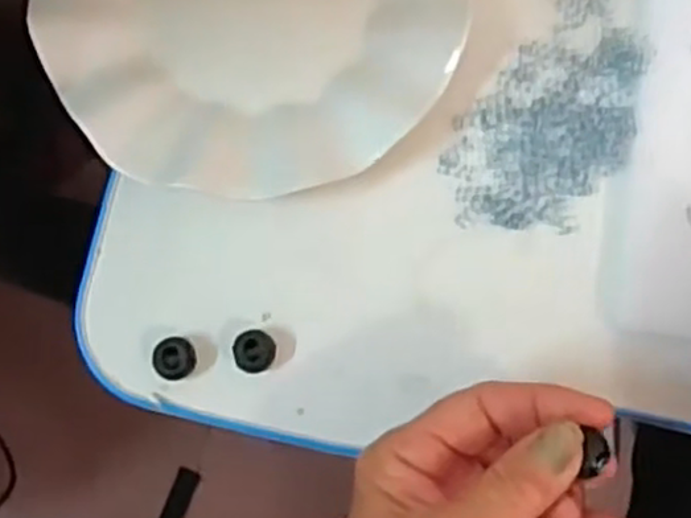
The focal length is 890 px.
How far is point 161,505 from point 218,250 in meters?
0.707

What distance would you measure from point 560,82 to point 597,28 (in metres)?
0.030

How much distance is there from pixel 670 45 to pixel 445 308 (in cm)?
15.0

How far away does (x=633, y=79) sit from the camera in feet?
1.279

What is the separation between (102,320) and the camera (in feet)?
1.245

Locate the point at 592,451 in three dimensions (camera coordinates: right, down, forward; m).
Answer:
(0.085, 0.067, 0.308)

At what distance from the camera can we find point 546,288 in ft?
1.243

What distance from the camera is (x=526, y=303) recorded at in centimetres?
37.8

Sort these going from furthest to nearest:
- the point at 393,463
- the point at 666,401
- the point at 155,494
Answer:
the point at 155,494, the point at 666,401, the point at 393,463

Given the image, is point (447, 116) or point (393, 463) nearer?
point (393, 463)

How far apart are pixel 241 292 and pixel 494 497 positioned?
14.3cm

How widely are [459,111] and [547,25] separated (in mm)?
57

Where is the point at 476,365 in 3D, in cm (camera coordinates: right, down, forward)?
(5.5, 4.5, 37.4)

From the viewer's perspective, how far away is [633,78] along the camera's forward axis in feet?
1.280

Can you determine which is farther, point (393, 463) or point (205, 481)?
point (205, 481)

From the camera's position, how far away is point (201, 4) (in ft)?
1.302

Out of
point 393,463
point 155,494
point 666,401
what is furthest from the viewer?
point 155,494

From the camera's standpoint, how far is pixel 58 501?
100.1 centimetres

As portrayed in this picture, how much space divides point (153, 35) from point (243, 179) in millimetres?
83

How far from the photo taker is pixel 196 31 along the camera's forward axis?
39.4cm

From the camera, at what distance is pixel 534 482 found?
0.300 metres

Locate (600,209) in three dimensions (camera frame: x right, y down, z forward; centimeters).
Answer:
(11.0, -2.1, 38.3)
